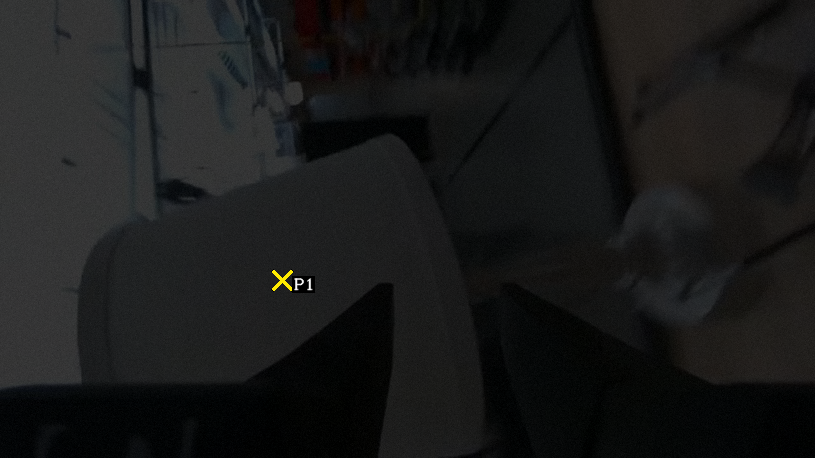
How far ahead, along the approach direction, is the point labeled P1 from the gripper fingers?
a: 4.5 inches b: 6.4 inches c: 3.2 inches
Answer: a
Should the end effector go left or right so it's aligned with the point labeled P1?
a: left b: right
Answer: a
